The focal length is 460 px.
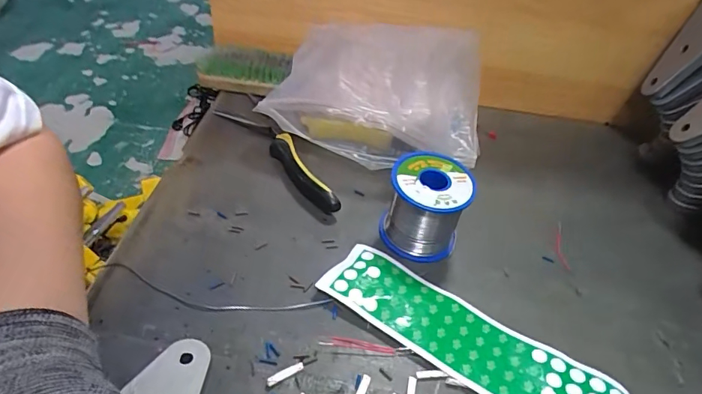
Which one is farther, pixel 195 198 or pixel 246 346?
pixel 195 198

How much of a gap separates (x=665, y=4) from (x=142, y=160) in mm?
1588

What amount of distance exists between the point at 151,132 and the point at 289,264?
5.287 feet

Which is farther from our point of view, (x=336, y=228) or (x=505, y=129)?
(x=505, y=129)

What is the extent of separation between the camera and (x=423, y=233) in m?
0.36

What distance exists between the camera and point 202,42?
2472mm

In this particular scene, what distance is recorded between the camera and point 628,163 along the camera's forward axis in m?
0.52

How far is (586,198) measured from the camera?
1.537 ft

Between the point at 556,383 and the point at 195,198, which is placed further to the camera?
the point at 195,198

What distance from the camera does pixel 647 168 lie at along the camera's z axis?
50.6cm

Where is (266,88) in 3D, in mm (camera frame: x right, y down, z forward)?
(-96, -123, 520)

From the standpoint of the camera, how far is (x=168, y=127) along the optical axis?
5.955ft

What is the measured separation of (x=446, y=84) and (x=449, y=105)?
0.03 metres

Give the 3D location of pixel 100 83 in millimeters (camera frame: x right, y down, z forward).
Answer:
(-1107, -501, 2014)

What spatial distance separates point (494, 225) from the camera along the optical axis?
1.362ft

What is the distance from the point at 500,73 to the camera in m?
0.54

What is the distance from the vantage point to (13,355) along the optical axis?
0.604ft

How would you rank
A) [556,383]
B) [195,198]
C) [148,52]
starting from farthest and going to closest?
[148,52]
[195,198]
[556,383]

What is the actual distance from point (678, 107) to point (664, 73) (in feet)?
0.12

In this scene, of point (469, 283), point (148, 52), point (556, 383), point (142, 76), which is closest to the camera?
point (556, 383)

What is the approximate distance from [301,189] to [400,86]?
5.41 inches

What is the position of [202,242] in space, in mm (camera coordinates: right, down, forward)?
(-121, 37, 370)

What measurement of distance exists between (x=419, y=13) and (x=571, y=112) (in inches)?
9.07
